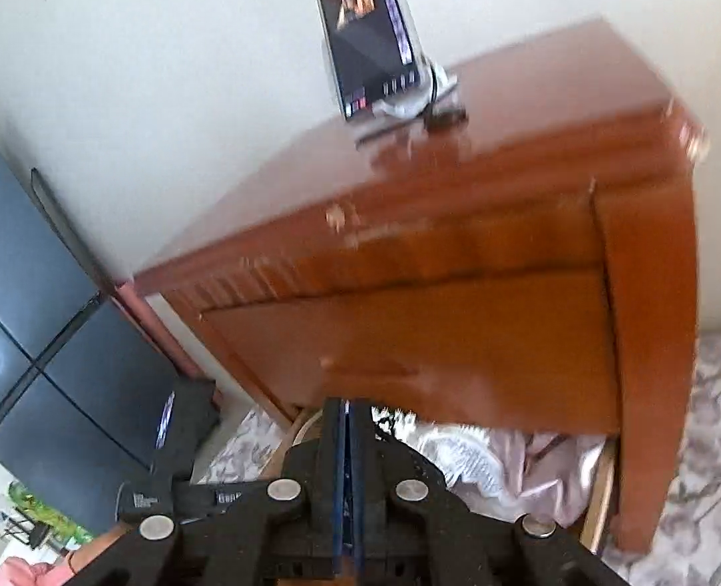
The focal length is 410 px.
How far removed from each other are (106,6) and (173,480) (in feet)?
3.215

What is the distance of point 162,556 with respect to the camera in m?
0.055

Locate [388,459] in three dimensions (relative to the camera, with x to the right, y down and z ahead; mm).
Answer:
(7, 41, 95)

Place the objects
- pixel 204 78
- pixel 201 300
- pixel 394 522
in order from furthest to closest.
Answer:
pixel 204 78 → pixel 201 300 → pixel 394 522

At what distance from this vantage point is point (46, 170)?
1259 millimetres

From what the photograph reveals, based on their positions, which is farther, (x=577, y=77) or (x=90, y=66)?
(x=90, y=66)

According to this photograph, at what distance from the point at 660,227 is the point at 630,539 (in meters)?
0.387

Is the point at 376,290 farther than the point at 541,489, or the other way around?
the point at 541,489

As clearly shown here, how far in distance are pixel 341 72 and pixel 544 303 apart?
0.727 feet

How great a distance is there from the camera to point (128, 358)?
5.008 ft

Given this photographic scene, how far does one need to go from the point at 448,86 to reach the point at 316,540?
34.0cm

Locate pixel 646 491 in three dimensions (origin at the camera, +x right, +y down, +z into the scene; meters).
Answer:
(0.244, 0.165, 0.252)

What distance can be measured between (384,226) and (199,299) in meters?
0.275

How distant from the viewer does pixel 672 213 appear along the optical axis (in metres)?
0.128

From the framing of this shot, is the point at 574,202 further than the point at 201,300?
No

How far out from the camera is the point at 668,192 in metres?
0.123

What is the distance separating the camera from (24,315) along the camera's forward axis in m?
1.172

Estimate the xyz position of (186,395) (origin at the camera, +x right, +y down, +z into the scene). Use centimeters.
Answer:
(-12.5, 7.5, 27.1)

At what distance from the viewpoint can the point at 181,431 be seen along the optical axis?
0.256 meters

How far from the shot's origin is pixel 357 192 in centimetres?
18.7

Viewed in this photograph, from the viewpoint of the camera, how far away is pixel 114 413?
1430 mm

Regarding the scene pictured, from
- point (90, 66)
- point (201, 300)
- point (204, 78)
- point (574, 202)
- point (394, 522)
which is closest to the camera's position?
point (394, 522)

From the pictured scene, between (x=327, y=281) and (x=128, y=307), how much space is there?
1646mm
